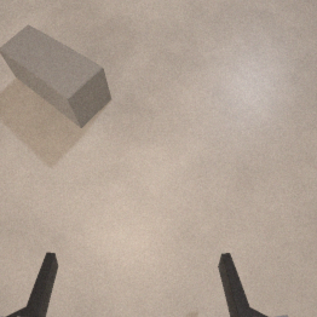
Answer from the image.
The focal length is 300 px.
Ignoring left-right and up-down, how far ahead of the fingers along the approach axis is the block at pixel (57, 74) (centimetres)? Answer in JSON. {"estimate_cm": 10.0}
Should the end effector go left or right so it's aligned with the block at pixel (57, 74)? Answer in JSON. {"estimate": "left"}
